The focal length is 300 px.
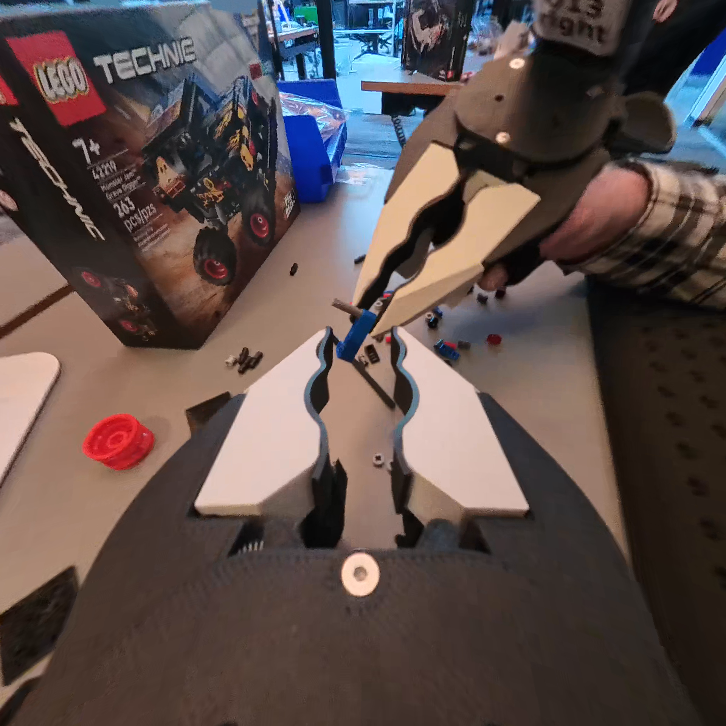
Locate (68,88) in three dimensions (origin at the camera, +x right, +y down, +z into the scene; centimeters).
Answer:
(-14.1, -13.2, 14.6)

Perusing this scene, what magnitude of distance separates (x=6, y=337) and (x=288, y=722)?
0.405m

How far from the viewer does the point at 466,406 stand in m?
0.088

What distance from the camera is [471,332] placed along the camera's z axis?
268 mm

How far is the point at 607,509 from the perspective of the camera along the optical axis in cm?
17.6

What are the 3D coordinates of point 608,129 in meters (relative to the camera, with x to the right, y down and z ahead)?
(0.117, -0.112, 0.146)

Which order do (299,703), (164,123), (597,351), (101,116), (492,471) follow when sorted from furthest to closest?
(597,351) > (164,123) > (101,116) > (492,471) > (299,703)

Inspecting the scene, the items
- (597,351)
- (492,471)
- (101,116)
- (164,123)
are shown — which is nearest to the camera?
(492,471)

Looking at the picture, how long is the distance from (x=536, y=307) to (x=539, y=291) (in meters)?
0.025

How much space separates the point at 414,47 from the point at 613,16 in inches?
67.64

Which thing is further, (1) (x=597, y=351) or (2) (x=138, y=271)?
(1) (x=597, y=351)

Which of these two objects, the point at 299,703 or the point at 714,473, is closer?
the point at 299,703

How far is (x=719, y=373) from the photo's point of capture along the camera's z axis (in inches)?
8.26

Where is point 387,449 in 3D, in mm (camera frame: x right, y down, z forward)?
(16, 57, 203)

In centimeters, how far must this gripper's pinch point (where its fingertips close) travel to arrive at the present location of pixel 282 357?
12.5

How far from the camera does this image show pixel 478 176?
0.171 m

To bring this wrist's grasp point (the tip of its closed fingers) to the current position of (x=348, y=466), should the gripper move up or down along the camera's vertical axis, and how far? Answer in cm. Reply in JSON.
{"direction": "down", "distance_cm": 8.2}

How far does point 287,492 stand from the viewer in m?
0.066

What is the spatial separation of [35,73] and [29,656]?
26.3 cm

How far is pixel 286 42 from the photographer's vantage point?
2.380 m

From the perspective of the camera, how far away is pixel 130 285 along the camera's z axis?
21.2cm

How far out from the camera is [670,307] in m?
0.253

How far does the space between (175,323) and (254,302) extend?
0.261 ft

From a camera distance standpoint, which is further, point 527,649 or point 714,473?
point 714,473

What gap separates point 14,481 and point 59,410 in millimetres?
53

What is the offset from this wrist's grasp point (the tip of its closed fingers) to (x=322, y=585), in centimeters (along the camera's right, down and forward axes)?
(-0.7, 5.0, -10.4)

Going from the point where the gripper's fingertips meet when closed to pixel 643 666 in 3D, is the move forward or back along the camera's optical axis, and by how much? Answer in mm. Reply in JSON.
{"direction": "back", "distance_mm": 109}
